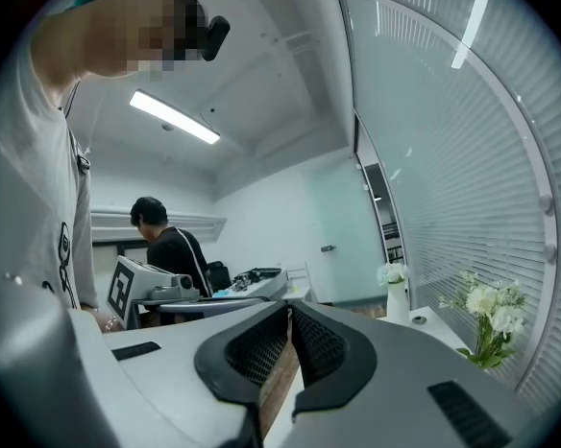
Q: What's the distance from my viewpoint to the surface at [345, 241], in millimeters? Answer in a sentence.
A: The range from the camera to the surface at [345, 241] is 2030 millimeters.
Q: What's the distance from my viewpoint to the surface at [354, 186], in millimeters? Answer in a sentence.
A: The range from the camera to the surface at [354, 186] is 1980 millimeters.
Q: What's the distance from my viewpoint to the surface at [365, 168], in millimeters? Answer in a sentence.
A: The range from the camera to the surface at [365, 168] is 2085 millimeters.
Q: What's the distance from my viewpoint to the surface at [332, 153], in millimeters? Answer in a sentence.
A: The range from the camera to the surface at [332, 153] is 2163 millimeters.
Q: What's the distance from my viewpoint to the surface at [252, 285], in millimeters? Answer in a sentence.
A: The range from the camera to the surface at [252, 285] is 1827 millimeters.
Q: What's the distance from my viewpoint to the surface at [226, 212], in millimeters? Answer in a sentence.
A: The range from the camera to the surface at [226, 212] is 3062 millimeters.
